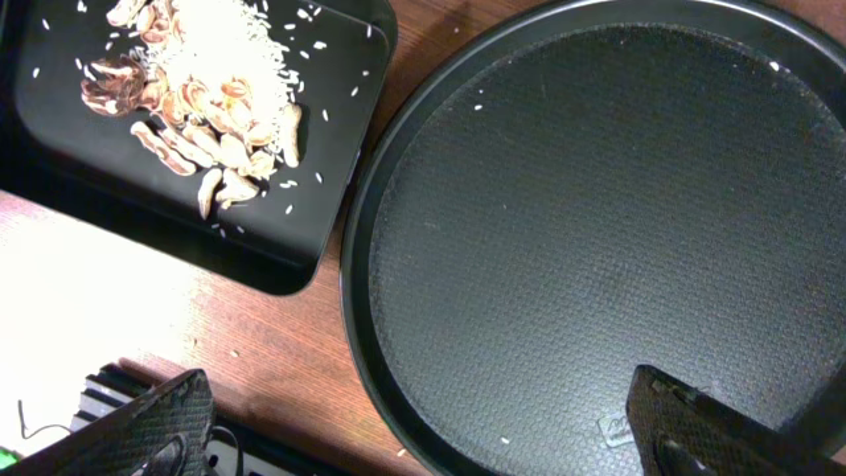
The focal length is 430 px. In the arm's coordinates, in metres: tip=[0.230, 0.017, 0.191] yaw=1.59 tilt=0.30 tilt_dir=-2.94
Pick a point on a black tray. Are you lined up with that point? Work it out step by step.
Black tray: pixel (77, 165)
Where the gripper would land: (440, 241)
Gap right in the image ≈ -0.257 m
Gap up in the image ≈ 0.050 m
Image right, in the arm's axes = (cos(yaw), sin(yaw)) = (cos(1.59), sin(1.59)) = (-0.019, 1.000)
Image up, in the arm's axes = (-sin(yaw), cos(yaw)) = (-1.000, -0.019)
Move = gap right × image right + gap up × image up = -0.257 × (-0.019, 1.000) + 0.050 × (-1.000, -0.019) = (-0.045, -0.258) m
Goal = tip + move = (0.230, 0.017) + (-0.045, -0.258) = (0.185, -0.241) m
Length of the move = √((-0.045)² + (-0.258)²) = 0.262 m
Lined up (within 0.02 m)? 0.262 ≥ 0.02, so no
